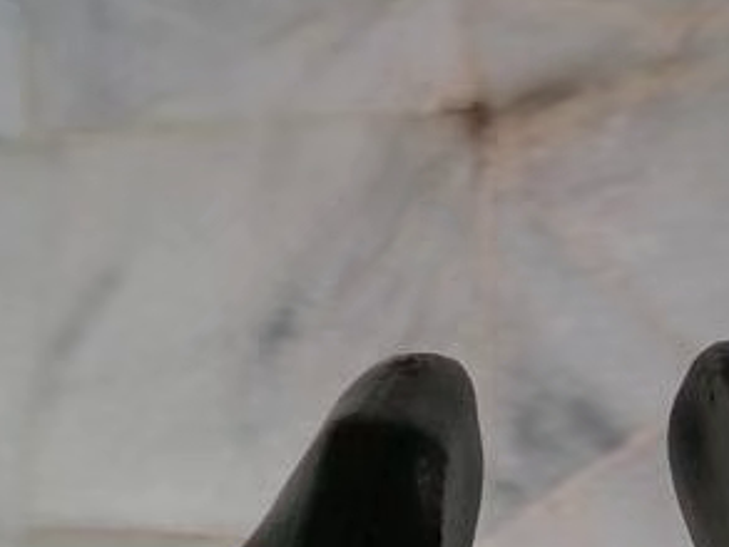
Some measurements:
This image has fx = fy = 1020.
camera depth of the spot at x=638, y=321 ... 69.0 centimetres
d(the spot at x=175, y=48, the spot at x=274, y=364) ... 29.4 centimetres
the spot at x=105, y=456 / the spot at x=561, y=297 distance ... 39.4 centimetres
